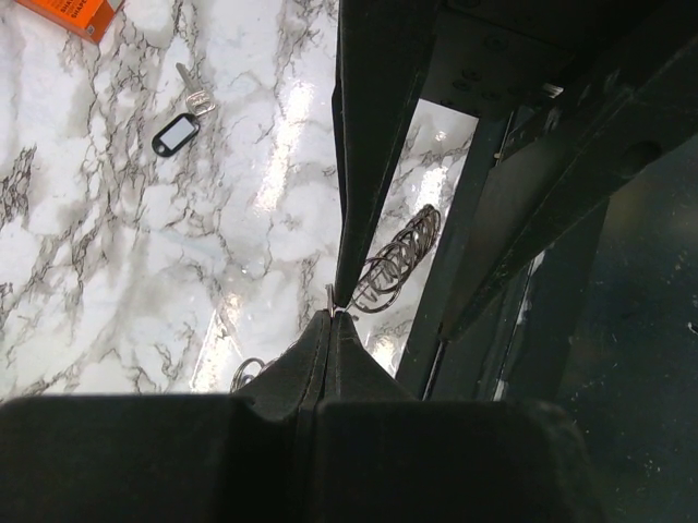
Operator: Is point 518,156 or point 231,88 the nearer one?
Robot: point 518,156
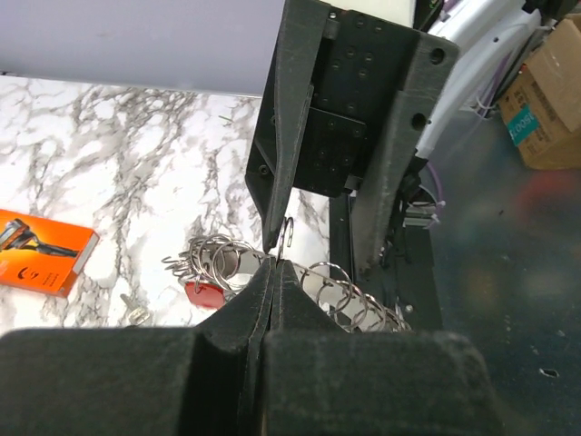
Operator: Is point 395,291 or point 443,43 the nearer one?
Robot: point 443,43
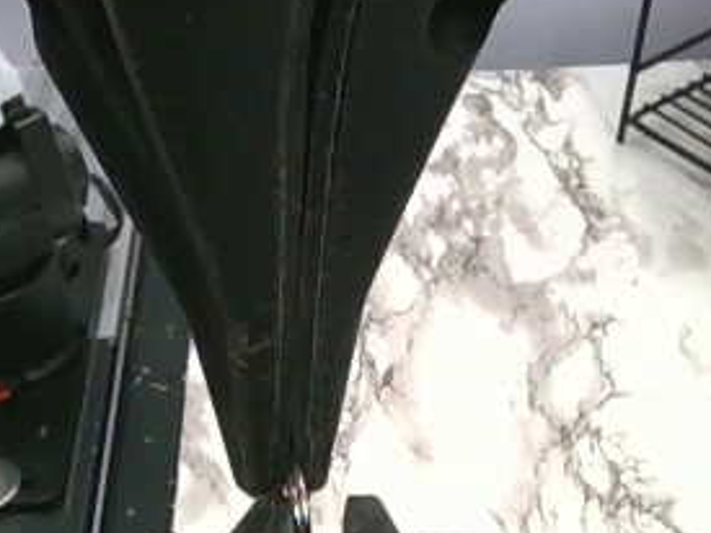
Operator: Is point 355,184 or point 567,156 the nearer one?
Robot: point 355,184
